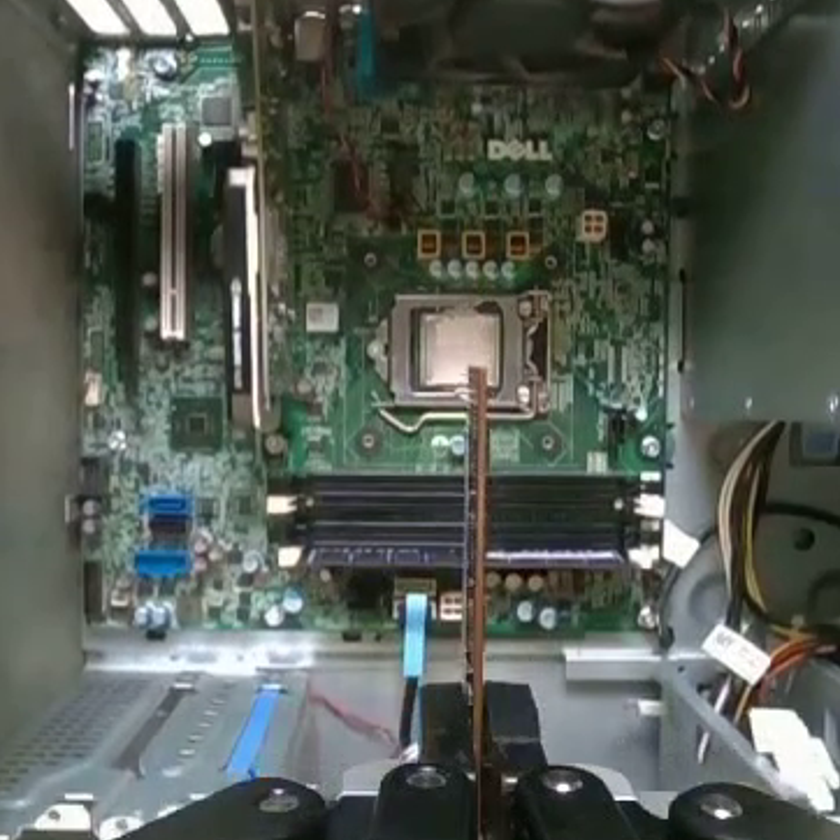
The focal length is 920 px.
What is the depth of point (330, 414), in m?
0.385
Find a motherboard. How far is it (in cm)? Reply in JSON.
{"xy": [314, 244], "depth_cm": 38.2}
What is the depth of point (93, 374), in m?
0.380
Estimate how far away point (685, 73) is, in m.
0.344
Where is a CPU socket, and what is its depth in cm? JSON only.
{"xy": [437, 337], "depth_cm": 37.9}
